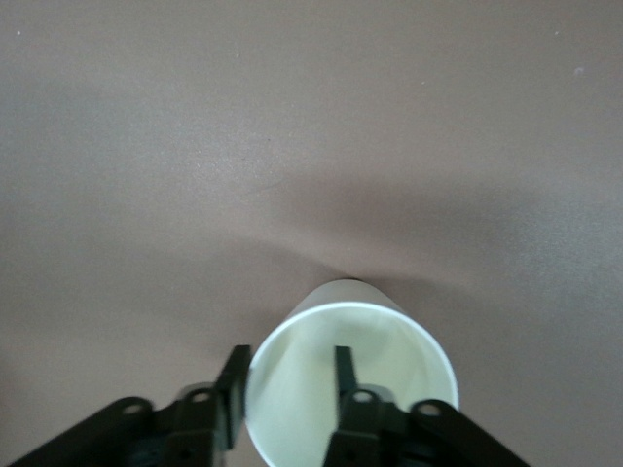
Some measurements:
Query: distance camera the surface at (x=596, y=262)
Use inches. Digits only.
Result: 8.0
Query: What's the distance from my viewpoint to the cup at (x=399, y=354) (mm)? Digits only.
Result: 190
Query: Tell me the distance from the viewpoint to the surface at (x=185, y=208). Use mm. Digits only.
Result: 214
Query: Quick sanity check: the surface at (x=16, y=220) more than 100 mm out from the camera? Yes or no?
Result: yes
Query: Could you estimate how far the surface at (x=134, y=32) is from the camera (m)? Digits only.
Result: 0.203
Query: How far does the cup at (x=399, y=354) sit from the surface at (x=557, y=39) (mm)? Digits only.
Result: 180
